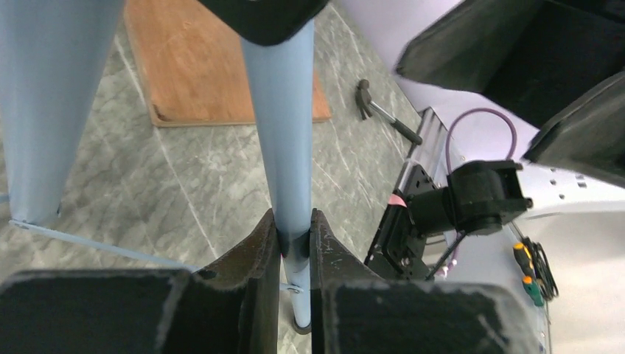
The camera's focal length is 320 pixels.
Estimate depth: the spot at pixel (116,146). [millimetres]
246 millimetres
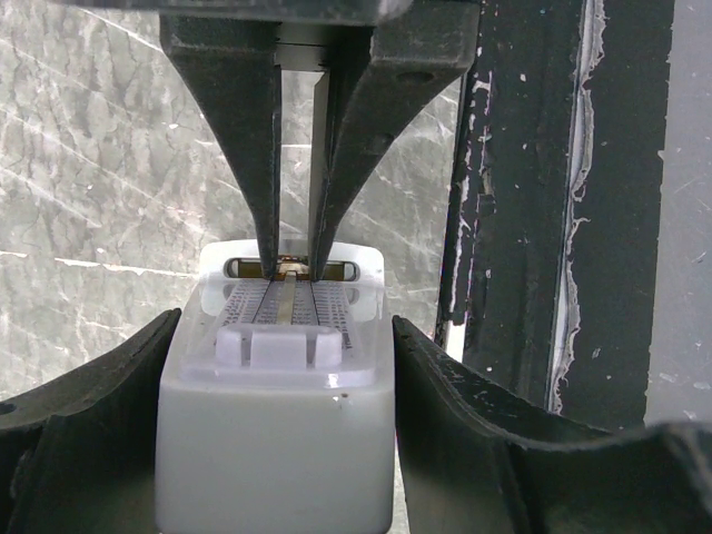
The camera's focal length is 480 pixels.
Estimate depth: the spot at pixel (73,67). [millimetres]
262 millimetres
